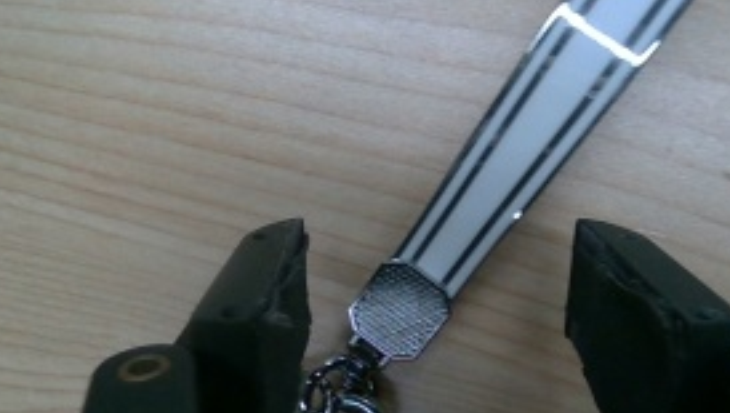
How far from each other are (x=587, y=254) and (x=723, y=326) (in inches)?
0.94

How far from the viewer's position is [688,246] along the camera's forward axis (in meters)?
0.110

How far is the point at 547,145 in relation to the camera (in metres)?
0.102

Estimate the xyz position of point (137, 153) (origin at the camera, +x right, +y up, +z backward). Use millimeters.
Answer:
(-50, 12, -130)

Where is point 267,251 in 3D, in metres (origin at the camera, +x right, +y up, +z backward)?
(-0.014, -0.007, -0.085)

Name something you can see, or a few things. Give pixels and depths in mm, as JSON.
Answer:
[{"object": "metal clasp", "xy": [403, 310], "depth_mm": 113}]

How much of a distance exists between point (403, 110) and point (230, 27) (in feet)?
0.135

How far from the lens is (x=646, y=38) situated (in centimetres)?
9.6

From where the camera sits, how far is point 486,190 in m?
0.106

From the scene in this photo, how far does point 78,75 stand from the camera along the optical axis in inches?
5.20

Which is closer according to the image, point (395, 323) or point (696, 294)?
point (696, 294)

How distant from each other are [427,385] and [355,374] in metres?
0.015

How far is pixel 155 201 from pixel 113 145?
0.052ft

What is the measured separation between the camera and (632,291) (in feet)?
0.237

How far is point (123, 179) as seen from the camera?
13.1 centimetres

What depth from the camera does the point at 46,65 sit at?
13.3cm

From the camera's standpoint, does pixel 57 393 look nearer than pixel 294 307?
No

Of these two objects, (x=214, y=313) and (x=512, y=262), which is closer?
(x=214, y=313)
